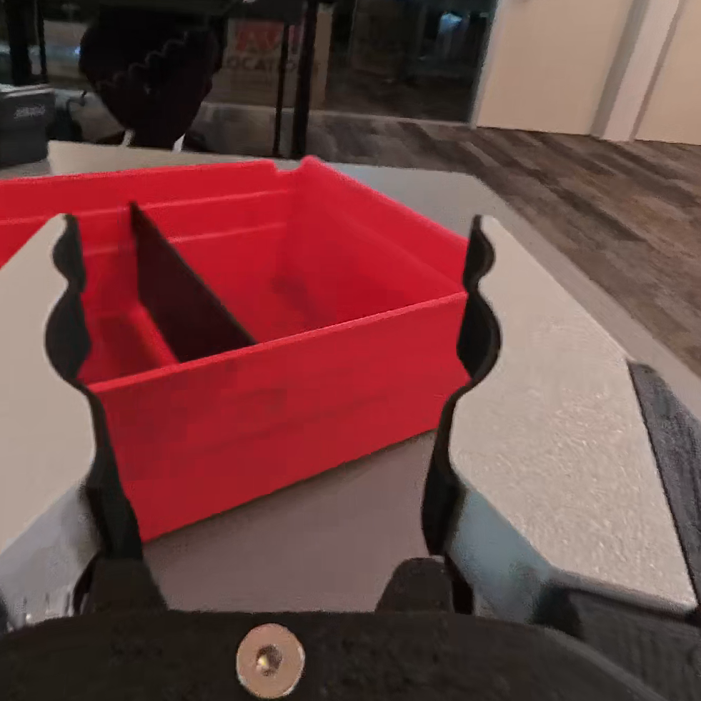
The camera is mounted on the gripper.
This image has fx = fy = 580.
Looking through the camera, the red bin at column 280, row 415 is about 25 cm away.
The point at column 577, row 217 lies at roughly 276 cm from the camera.
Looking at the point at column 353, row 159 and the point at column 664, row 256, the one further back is the point at column 353, row 159.
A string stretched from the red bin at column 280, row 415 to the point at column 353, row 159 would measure 300 cm.
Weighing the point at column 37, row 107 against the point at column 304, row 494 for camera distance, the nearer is the point at column 304, row 494.
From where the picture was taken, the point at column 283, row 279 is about 46 cm away.
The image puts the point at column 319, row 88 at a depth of 386 cm.
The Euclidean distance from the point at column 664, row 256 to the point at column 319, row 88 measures 250 cm.
